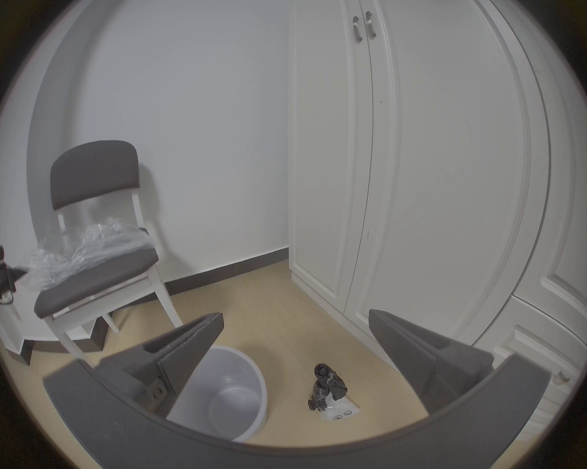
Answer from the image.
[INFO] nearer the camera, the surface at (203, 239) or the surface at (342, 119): The surface at (342, 119).
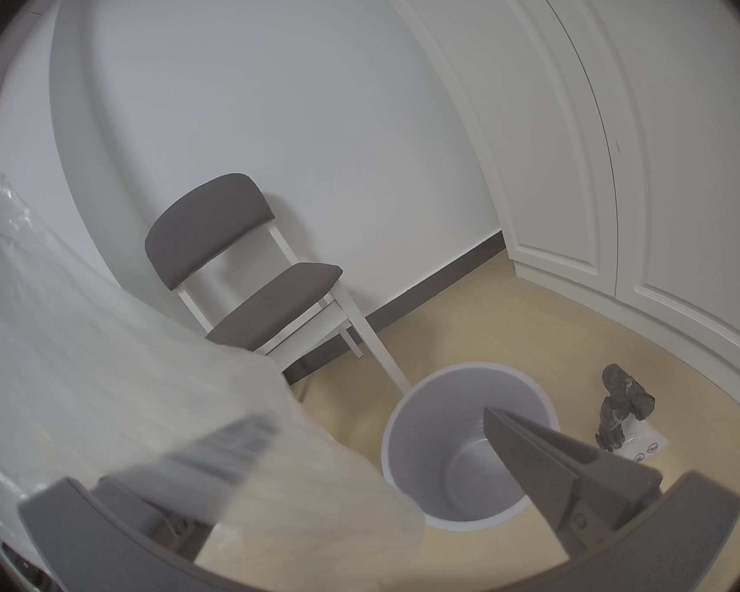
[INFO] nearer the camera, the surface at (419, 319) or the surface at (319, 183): The surface at (319, 183).
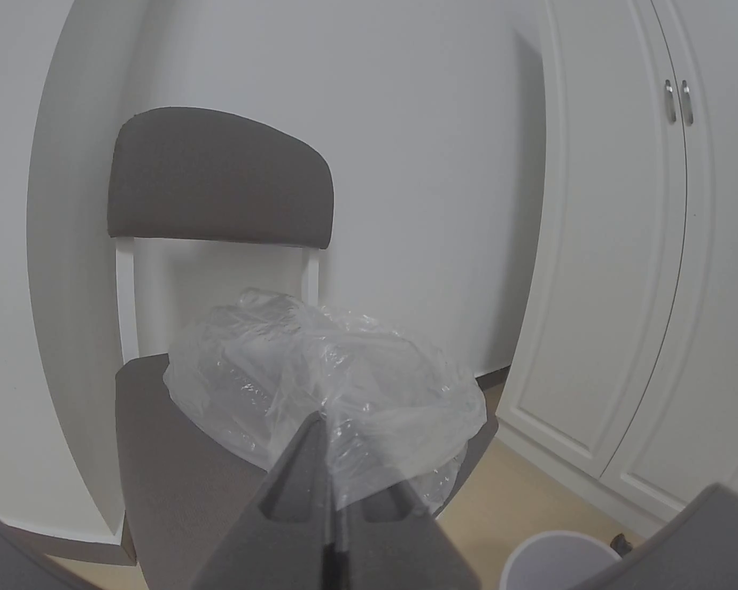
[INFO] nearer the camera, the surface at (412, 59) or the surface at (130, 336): The surface at (130, 336).
